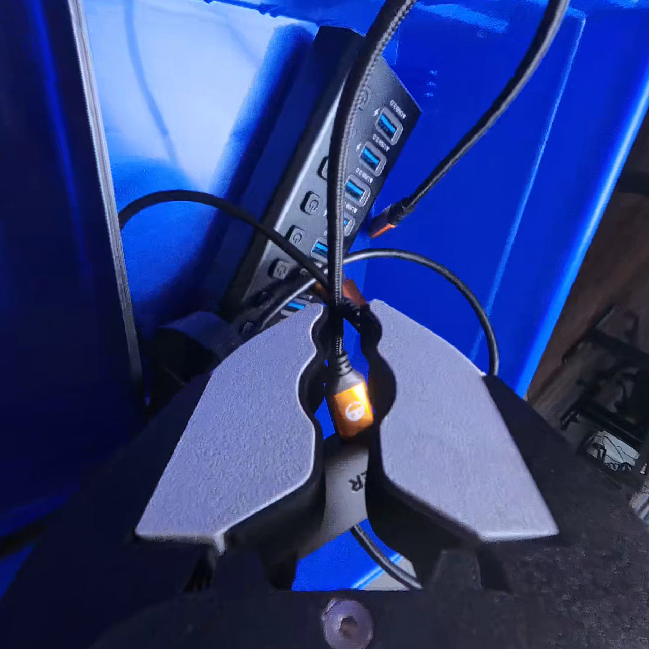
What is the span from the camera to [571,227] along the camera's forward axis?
14.3 cm

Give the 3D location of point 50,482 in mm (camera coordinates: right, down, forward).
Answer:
(-115, 67, 182)

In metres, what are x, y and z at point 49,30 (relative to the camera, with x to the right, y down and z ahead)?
(-0.073, -0.079, 0.119)

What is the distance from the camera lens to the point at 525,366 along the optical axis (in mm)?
169

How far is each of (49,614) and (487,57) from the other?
190mm

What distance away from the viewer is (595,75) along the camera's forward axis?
126 millimetres

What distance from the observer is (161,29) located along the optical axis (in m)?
0.135

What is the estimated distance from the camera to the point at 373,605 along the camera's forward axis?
0.165ft

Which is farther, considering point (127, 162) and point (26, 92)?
point (127, 162)

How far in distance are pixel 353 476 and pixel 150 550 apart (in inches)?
3.29

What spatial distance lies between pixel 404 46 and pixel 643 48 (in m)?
0.089

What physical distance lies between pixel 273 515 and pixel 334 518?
0.242 feet

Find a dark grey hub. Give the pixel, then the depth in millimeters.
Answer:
[380, 96], 156 millimeters

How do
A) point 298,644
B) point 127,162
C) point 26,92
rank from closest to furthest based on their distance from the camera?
point 298,644 → point 26,92 → point 127,162

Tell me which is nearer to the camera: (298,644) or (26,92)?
(298,644)

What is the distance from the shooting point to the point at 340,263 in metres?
0.118

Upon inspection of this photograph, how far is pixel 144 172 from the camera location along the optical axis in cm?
14.9

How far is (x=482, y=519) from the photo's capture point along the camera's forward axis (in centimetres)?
6.3
